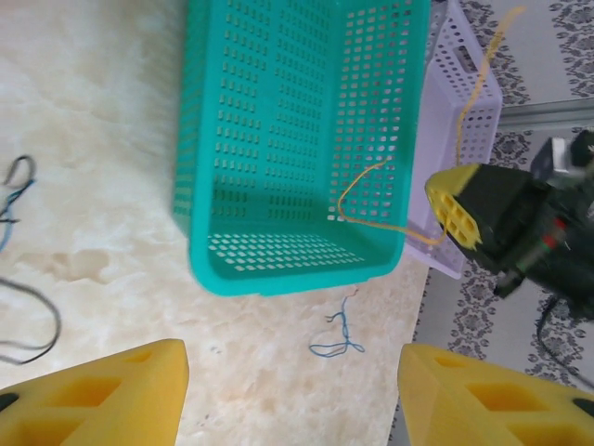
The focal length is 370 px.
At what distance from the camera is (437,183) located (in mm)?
286

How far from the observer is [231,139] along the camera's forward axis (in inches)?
14.06

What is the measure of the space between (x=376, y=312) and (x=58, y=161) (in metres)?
0.481

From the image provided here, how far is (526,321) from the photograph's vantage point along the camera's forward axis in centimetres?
63.4

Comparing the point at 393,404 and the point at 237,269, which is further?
the point at 393,404

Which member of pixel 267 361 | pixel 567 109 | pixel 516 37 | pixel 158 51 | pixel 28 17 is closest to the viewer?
pixel 28 17

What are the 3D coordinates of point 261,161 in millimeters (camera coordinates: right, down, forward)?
(-31, -68, 386)

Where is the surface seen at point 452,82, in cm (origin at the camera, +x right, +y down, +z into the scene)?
(27.9, -24.8, 62.5)

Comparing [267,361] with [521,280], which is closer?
[521,280]

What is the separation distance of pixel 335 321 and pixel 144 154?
33.8 cm

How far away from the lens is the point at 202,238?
0.766 feet

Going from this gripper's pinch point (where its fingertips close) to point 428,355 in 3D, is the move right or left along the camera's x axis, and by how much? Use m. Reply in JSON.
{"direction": "right", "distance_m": 0.030}

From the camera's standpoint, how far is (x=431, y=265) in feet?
1.695

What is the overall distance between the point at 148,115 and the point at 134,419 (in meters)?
0.285

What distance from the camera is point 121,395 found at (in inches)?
2.56

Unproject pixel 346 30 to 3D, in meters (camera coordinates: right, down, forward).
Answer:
(0.067, -0.235, 0.435)

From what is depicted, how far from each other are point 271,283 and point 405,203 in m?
0.198

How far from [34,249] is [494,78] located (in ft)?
2.217

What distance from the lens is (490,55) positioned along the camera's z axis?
0.602 m

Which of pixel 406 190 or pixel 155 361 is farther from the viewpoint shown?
pixel 406 190

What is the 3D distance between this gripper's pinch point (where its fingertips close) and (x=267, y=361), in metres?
0.360

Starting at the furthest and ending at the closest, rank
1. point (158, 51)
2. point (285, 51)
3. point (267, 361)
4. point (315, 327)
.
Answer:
1. point (315, 327)
2. point (267, 361)
3. point (285, 51)
4. point (158, 51)

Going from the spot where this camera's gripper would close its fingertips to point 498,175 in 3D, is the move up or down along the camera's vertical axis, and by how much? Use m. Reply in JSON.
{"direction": "up", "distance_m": 0.071}

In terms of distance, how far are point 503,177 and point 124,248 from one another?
0.981 feet

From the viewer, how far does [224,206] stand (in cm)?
36.2

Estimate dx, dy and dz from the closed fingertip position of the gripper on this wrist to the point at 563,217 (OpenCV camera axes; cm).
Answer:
(16.7, -3.9, 12.8)

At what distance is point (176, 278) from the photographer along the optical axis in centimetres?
33.9
